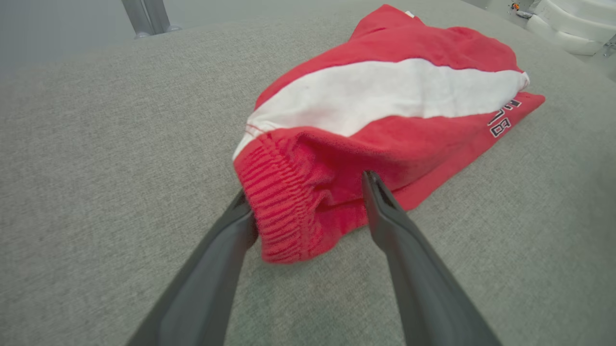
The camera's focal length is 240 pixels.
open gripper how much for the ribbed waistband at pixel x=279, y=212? 2.2 cm
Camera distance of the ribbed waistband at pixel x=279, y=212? 8.7 cm
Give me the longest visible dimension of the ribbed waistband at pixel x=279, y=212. 5.3 cm
